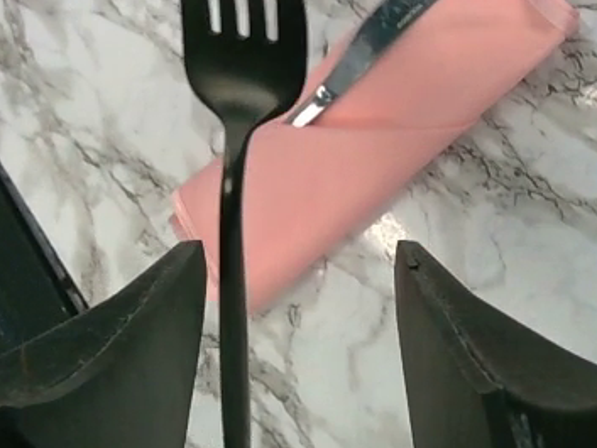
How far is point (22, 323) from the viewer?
50.0cm

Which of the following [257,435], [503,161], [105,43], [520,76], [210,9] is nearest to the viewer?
[210,9]

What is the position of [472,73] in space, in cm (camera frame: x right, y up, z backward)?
(8.6, 7.4, -32.0)

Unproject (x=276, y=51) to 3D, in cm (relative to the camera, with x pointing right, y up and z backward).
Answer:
(-0.4, 3.4, -13.0)

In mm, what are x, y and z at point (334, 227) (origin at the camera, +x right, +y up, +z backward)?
(19, -1, -356)

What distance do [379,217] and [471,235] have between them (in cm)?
5.1

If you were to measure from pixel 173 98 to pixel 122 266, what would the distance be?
0.12 meters

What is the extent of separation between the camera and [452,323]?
9.6 centimetres

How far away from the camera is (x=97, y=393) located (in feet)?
0.27

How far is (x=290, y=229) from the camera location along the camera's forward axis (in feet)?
1.20

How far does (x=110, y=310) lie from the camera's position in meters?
0.11

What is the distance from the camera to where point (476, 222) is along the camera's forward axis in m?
0.34

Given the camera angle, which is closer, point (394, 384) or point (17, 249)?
point (394, 384)

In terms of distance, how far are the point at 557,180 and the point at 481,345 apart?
25.3 cm

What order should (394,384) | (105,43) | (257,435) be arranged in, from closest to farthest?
(394,384) < (257,435) < (105,43)

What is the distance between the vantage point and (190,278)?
13.2 centimetres

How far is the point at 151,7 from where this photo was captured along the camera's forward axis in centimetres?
44.0

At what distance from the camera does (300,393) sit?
389 millimetres

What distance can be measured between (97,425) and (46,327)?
439 millimetres

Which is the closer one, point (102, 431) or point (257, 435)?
point (102, 431)

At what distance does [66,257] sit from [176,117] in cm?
13.5

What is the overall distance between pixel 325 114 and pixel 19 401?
0.31 metres

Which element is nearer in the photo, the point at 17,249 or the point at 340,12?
the point at 340,12
